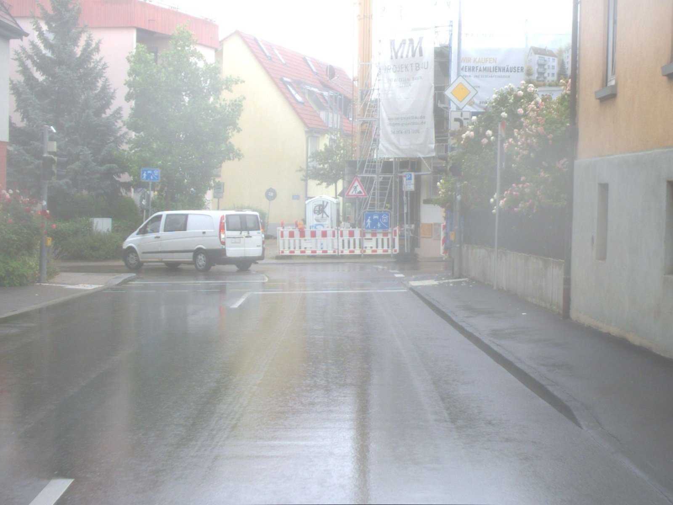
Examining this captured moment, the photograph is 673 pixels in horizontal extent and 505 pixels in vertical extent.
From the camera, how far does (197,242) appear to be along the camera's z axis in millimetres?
44357

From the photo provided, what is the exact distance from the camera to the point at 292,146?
76.9m

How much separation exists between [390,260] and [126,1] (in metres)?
19.8

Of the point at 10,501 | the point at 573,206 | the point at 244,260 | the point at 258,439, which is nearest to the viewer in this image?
the point at 10,501

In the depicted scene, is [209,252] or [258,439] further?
[209,252]

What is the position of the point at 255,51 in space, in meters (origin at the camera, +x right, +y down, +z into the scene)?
(-4.31, -10.70, 77.23)

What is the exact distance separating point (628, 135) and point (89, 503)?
1057cm

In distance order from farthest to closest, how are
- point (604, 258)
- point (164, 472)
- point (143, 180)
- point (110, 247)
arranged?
point (143, 180), point (110, 247), point (604, 258), point (164, 472)

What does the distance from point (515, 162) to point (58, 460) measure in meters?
19.1

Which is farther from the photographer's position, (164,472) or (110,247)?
(110,247)

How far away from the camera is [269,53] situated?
252 ft

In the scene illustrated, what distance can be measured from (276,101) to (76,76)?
23560 mm

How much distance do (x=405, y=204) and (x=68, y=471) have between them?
140 ft

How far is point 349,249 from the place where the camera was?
167ft

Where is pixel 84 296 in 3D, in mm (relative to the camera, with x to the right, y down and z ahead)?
(-5053, 878, 29007)

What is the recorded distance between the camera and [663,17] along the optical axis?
595 inches

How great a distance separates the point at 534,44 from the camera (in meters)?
48.6

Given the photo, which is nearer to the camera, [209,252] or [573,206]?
[573,206]

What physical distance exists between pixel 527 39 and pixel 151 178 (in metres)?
15.1

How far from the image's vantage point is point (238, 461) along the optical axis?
9.32 metres

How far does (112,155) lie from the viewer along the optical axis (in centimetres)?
5491

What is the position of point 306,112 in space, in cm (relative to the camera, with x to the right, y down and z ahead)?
(-160, -736, 7664)

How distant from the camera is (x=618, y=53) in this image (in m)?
17.7
